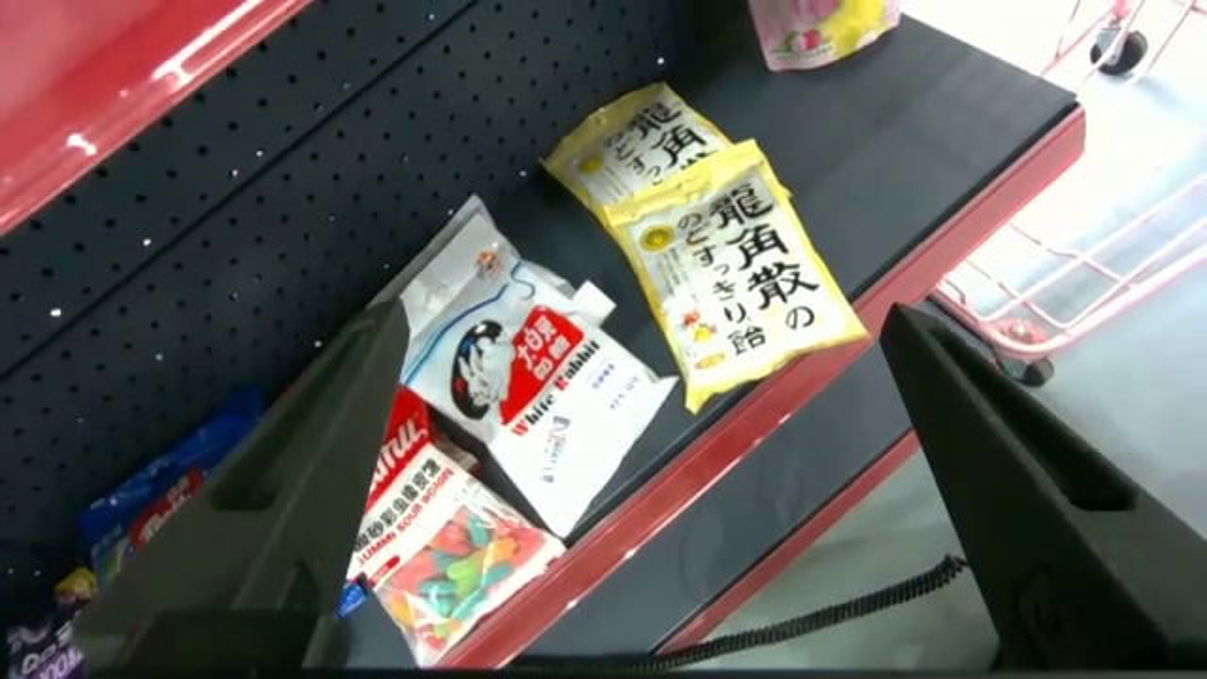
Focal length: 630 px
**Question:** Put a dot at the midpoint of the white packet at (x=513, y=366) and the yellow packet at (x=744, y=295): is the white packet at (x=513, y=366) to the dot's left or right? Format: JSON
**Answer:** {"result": "left"}

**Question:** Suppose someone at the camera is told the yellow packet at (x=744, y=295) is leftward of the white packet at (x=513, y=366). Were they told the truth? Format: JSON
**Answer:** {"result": "no"}

